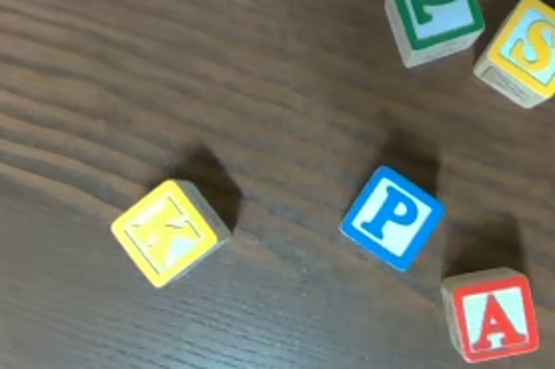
- Suppose a robot labels objects in order along a horizontal pass, and the cube at (529,55) gets a later label than the blue block at (397,213). Did it start at the left or right?
- left
- Reading the picture as a north-up map, is the blue block at (397,213) further north than the cube at (529,55)?
- no
- Suppose the image is a map with north at the bottom. Is the cube at (529,55) north of the blue block at (397,213)?
- no
- Of the blue block at (397,213) and the cube at (529,55), how many sit further left in the photo than the cube at (529,55): none or one?
- one
